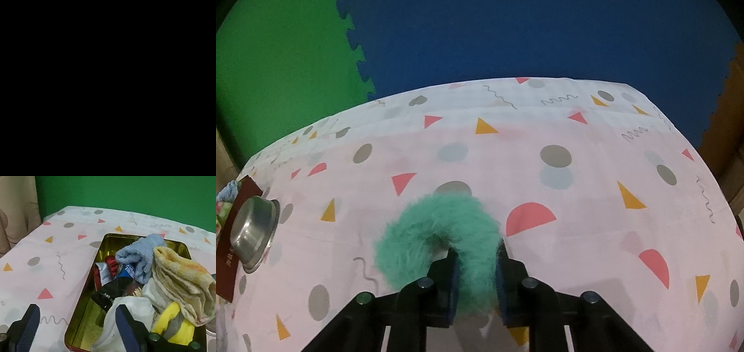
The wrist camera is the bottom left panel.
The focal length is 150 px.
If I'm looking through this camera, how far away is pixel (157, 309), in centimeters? 19.7
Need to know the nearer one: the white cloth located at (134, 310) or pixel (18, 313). white cloth located at (134, 310)
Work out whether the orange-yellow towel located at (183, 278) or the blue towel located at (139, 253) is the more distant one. blue towel
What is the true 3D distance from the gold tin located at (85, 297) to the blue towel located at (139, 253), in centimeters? 10.0
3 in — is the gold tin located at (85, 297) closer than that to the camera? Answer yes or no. No.
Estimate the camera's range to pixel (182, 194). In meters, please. 0.407
